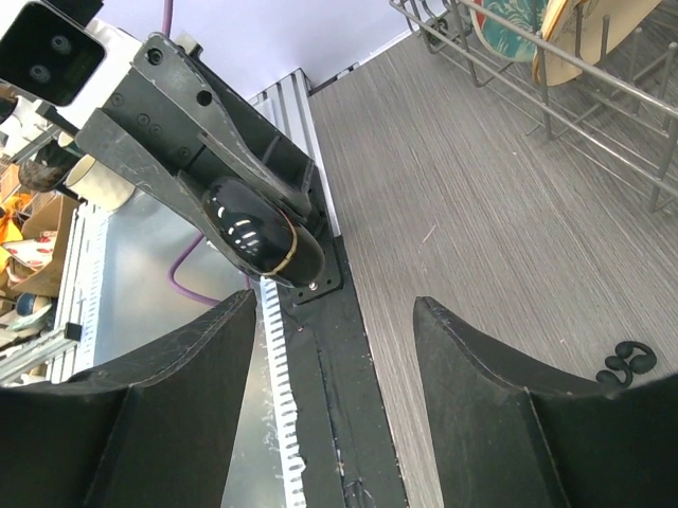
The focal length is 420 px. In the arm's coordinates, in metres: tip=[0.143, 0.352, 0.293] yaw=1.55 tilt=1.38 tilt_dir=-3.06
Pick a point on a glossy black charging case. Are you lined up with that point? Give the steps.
Glossy black charging case: at (252, 230)
Going straight down, the gripper lands at: (481, 403)
Offset right in the image: about -0.017 m
Offset up in the image: about 0.021 m
Image right, in the arm's axes = (cos(yaw), sin(yaw)) = (cos(1.55), sin(1.55)) = (0.021, 1.000)
Image up, in the arm's axes = (-sin(yaw), cos(yaw)) = (-1.000, 0.021)
Move = offset right * image right + offset up * image up = -0.017 * (0.021, 1.000) + 0.021 * (-1.000, 0.021) = (-0.021, -0.017) m
Target = tip + move = (0.143, 0.352) + (-0.021, -0.017) = (0.122, 0.335) m
Length of the move = sqrt((-0.021)^2 + (-0.017)^2) = 0.027 m
Lined up (within 0.02 m)? 0.027 >= 0.02, so no
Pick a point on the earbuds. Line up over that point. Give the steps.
Earbuds: at (623, 360)
Going straight down, the gripper lands at: (481, 403)
Offset right in the image: about 0.115 m
Offset up in the image: about 0.023 m
Image right, in the arm's axes = (cos(yaw), sin(yaw)) = (cos(1.55), sin(1.55)) = (0.021, 1.000)
Image up, in the arm's axes = (-sin(yaw), cos(yaw)) = (-1.000, 0.021)
Move = offset right * image right + offset up * image up = 0.115 * (0.021, 1.000) + 0.023 * (-1.000, 0.021) = (-0.021, 0.115) m
Target = tip + move = (0.143, 0.352) + (-0.021, 0.115) = (0.122, 0.467) m
Length of the move = sqrt((-0.021)^2 + 0.115^2) = 0.117 m
Lined up before the move (within 0.02 m)? 0.117 >= 0.02, so no
